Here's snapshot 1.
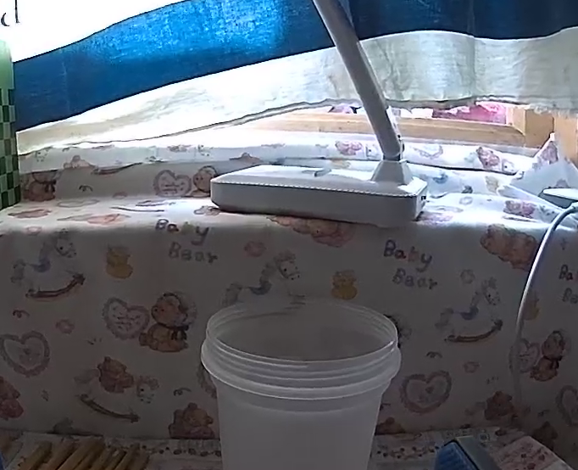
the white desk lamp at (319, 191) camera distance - 0.30 m.
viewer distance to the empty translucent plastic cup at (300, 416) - 0.22 m.
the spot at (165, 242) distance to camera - 0.29 m.
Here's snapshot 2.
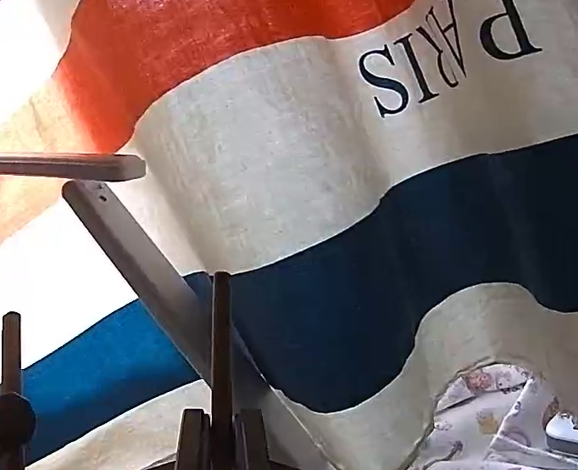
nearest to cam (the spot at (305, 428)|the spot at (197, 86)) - The spot at (197, 86).
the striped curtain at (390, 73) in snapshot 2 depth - 0.25 m.
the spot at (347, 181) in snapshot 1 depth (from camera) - 0.30 m.
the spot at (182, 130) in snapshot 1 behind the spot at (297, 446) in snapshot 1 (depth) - 0.17 m.
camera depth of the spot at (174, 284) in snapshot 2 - 0.25 m.
